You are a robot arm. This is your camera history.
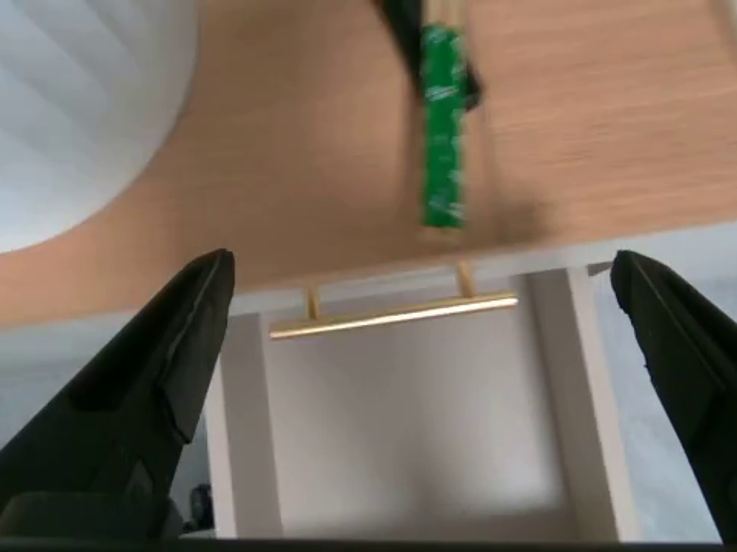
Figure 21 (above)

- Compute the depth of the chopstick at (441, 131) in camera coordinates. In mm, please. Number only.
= 181
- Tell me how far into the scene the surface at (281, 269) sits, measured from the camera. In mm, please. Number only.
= 184
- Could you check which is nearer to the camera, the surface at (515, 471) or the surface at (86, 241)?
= surface at (86, 241)
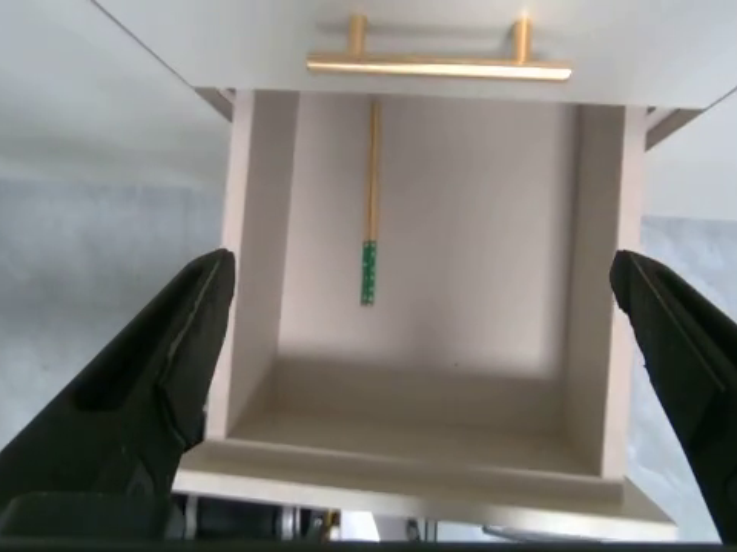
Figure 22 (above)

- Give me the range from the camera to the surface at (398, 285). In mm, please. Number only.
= 581
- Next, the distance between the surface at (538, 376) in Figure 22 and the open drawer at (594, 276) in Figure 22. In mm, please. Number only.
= 145
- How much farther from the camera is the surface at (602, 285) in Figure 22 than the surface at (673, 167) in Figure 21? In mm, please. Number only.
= 258
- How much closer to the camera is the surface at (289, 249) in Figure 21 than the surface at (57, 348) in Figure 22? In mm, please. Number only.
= 814
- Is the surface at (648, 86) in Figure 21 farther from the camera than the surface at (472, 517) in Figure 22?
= No
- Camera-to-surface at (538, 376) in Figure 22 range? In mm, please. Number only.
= 553
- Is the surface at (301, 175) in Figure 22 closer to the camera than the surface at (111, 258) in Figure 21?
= No
